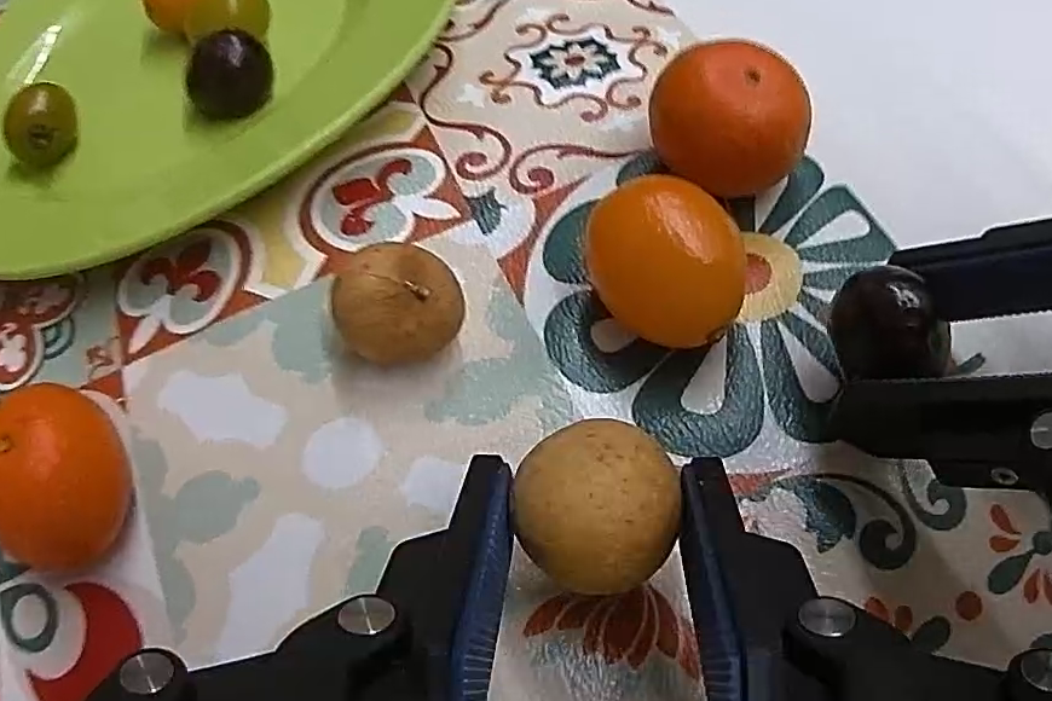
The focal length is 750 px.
<question>If you scatter-plot the objects' pixel coordinates on matplotlib's default y-up axes without inverting them, which of the round tan fruit at (600, 502) or the oval orange fruit at (660, 245) is plotted higher? Format: JSON</question>
<answer>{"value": "the round tan fruit"}</answer>
<question>If you scatter-plot the objects' pixel coordinates on matplotlib's default y-up axes without inverting them, which of the oval orange fruit at (660, 245) or the round tan fruit at (600, 502) is plotted lower? Format: JSON</question>
<answer>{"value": "the oval orange fruit"}</answer>
